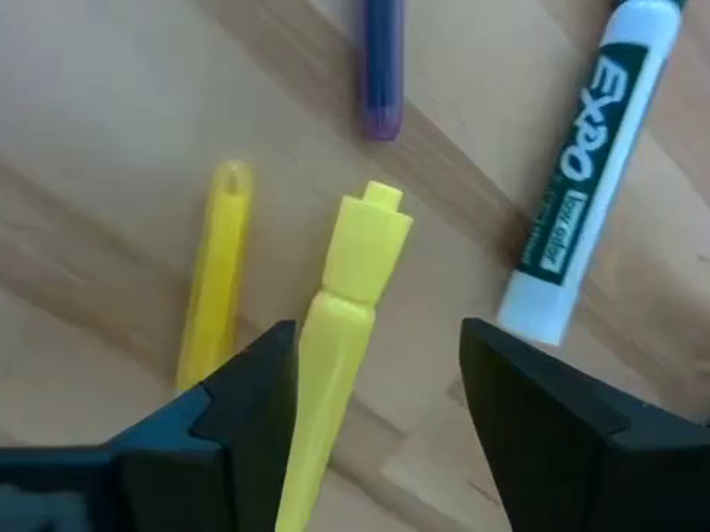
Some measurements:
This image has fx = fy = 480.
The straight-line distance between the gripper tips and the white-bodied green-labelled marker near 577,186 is three inches.
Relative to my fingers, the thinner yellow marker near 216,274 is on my left.
